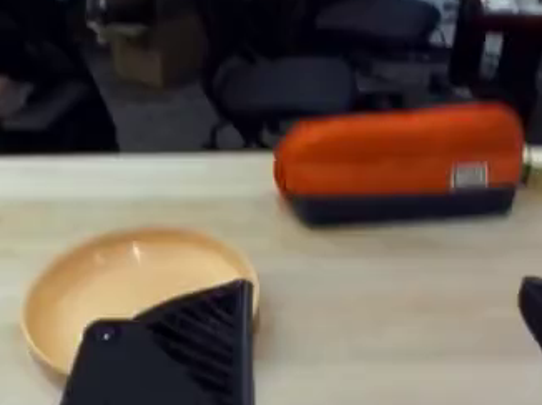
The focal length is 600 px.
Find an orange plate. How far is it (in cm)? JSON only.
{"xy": [135, 268], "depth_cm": 52.5}
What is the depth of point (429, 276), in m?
0.51
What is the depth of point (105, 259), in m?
0.52
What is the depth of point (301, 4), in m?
2.10
